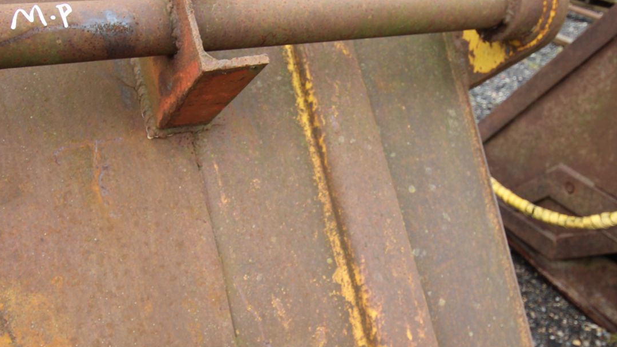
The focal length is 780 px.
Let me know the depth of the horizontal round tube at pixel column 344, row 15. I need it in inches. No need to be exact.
about 34 inches
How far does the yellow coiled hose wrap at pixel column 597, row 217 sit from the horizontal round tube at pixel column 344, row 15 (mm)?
about 969 millimeters
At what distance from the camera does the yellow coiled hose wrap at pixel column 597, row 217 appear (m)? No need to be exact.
about 1.62 meters
